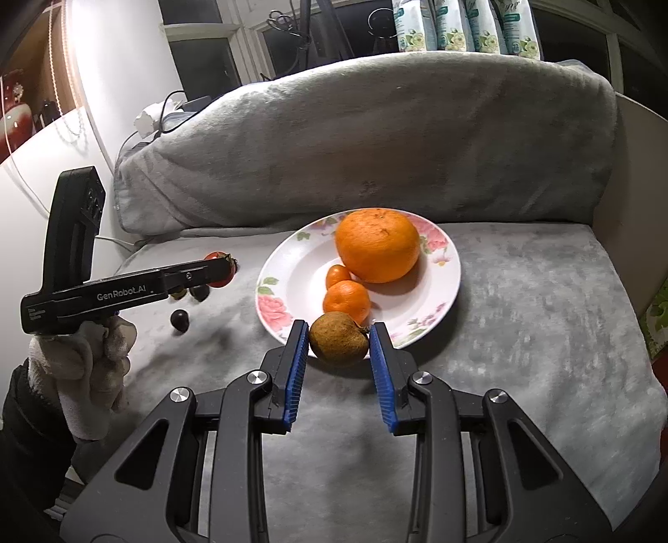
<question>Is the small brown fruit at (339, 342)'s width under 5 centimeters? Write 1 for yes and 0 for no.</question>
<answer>1</answer>
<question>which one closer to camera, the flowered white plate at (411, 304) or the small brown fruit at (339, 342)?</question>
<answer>The small brown fruit, I think.</answer>
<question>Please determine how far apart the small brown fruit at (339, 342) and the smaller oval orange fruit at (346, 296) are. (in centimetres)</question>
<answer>It comes to 7.2 centimeters.</answer>
